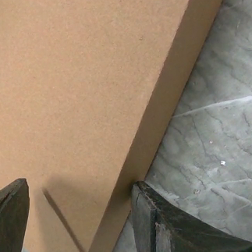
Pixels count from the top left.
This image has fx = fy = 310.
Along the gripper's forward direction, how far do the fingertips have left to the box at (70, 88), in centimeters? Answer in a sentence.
The forward offset of the box at (70, 88) from the gripper's fingertips along the tool axis is 2.8 centimeters.
